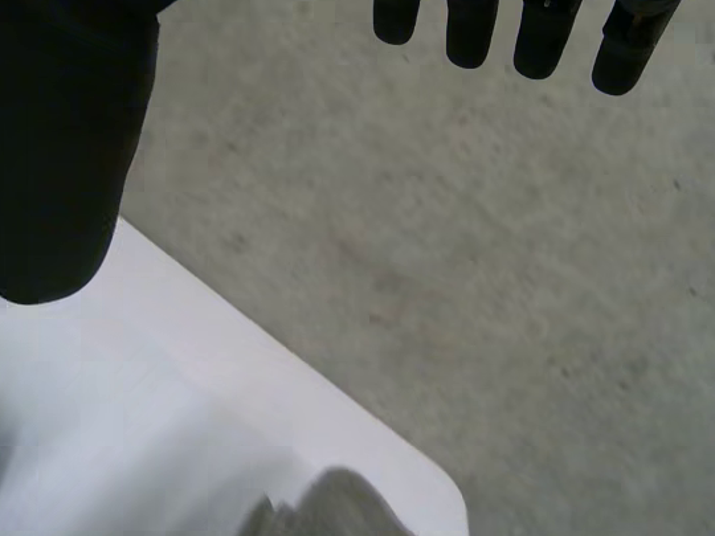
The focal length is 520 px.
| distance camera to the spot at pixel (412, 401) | 69.8 centimetres |
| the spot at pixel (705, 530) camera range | 68.1 centimetres |
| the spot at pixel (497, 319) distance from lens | 65.6 centimetres |
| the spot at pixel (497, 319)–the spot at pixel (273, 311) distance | 29.0 centimetres |
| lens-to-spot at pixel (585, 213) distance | 61.2 centimetres |
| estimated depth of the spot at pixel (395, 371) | 69.1 centimetres |
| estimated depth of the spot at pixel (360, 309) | 67.8 centimetres |
